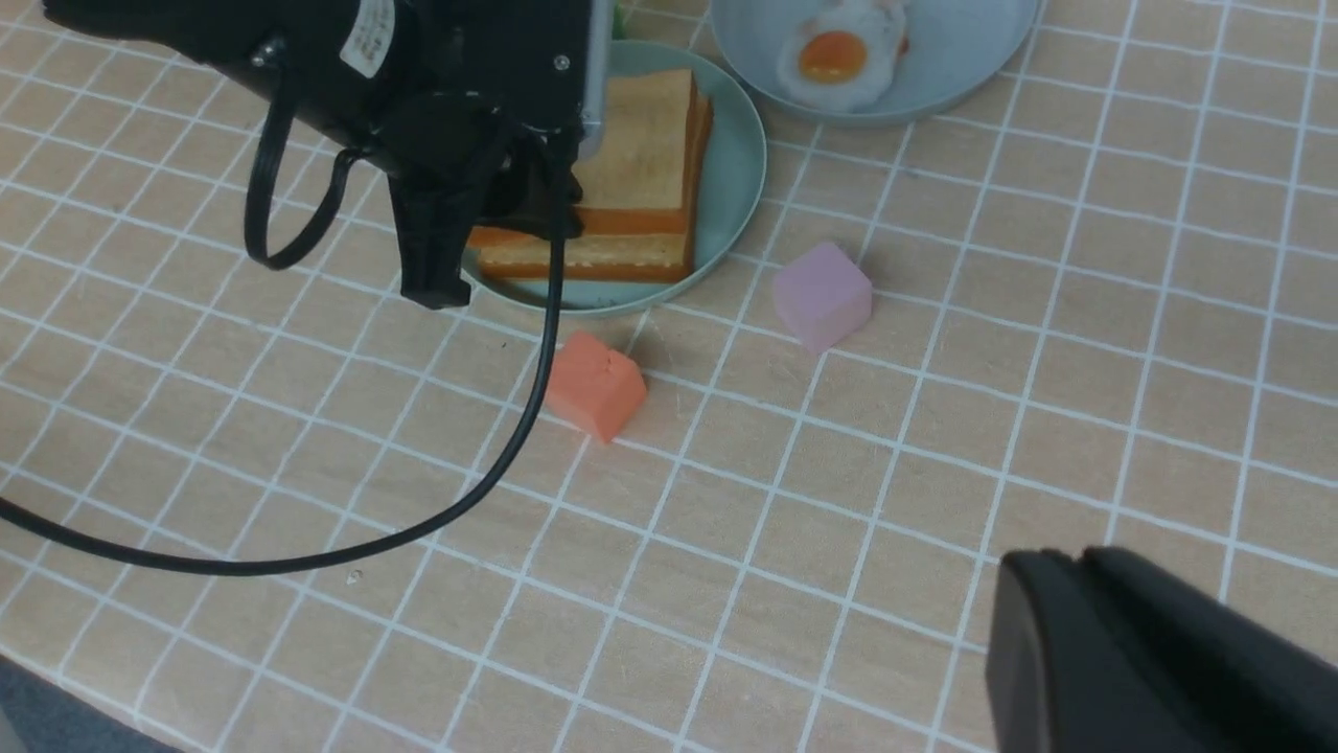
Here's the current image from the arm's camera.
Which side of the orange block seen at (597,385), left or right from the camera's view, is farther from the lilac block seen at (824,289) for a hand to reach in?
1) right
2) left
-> 2) left
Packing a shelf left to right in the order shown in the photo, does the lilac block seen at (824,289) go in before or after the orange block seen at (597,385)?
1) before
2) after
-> 2) after
